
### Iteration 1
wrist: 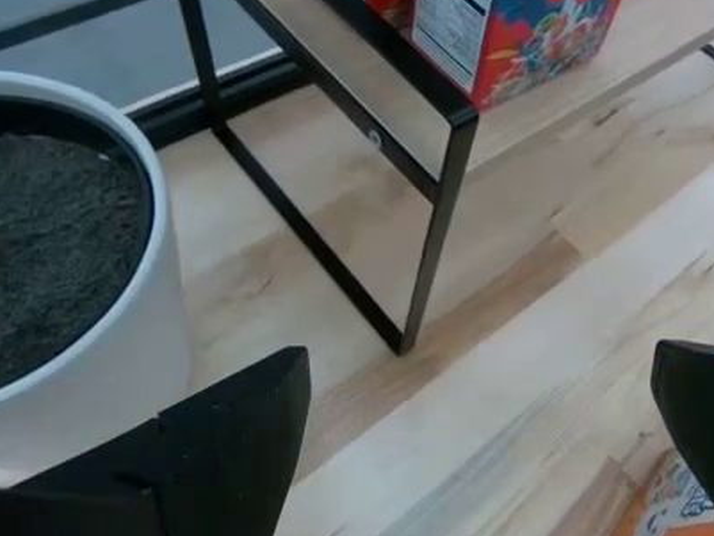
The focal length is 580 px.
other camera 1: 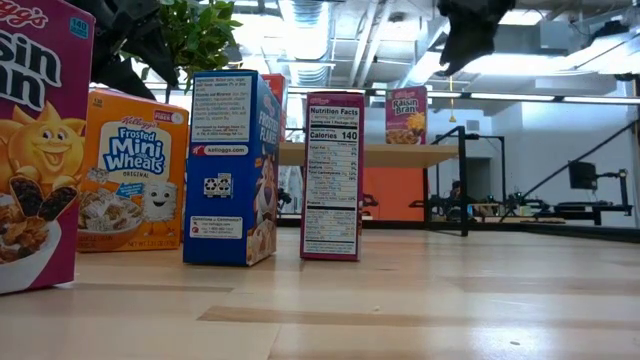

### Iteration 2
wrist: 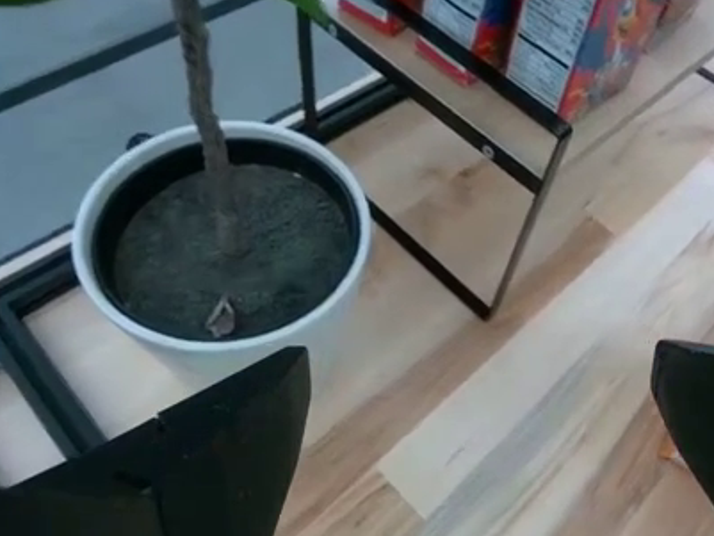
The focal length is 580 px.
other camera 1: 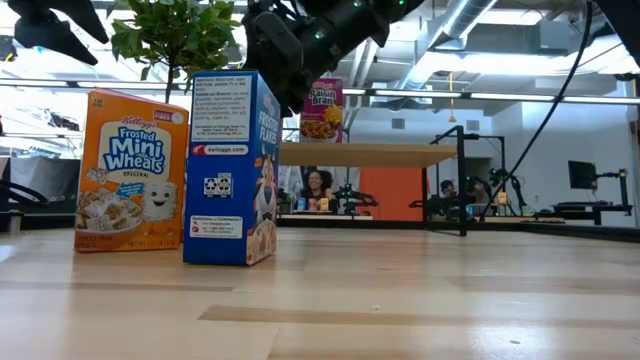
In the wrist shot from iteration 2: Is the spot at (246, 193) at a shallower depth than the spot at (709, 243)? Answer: Yes
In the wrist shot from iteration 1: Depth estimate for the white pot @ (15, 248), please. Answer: Around 21.2 cm
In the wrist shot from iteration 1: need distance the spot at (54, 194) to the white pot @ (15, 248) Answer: Around 2.4 cm
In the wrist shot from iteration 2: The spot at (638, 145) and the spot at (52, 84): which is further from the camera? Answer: The spot at (52, 84)
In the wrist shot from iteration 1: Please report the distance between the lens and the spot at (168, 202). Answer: Around 20.1 cm
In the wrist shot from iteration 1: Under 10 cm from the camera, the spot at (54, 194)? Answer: No
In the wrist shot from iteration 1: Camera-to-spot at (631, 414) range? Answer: Around 30.8 cm
